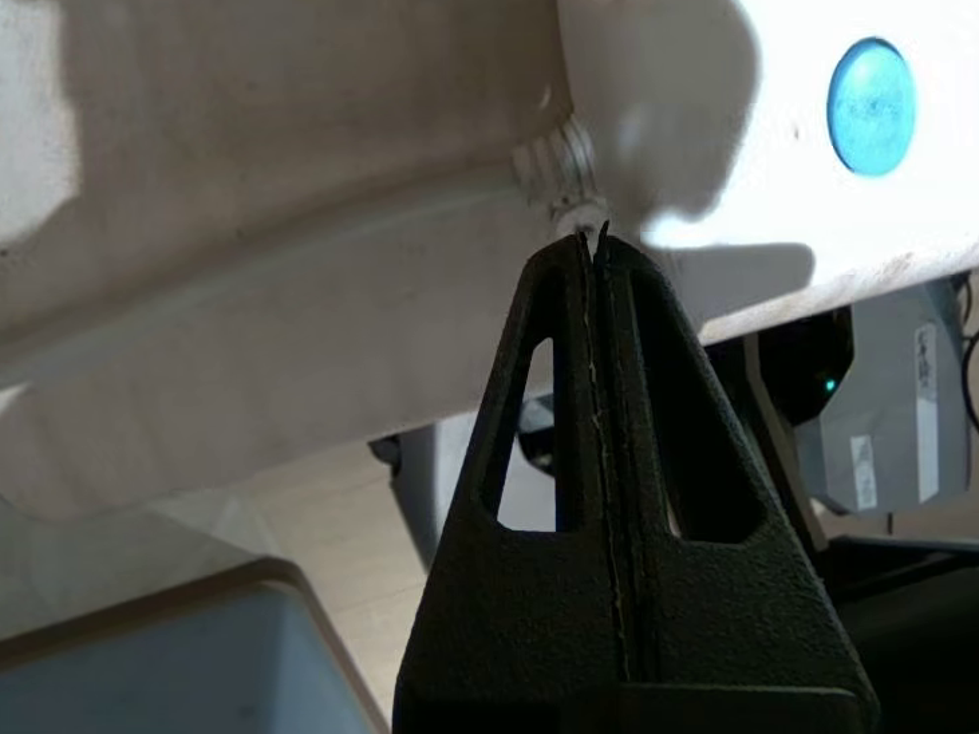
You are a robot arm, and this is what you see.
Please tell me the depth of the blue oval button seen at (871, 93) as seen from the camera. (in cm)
13 cm.
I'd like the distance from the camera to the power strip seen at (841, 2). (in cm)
12 cm.
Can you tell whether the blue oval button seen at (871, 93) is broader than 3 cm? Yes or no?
No.
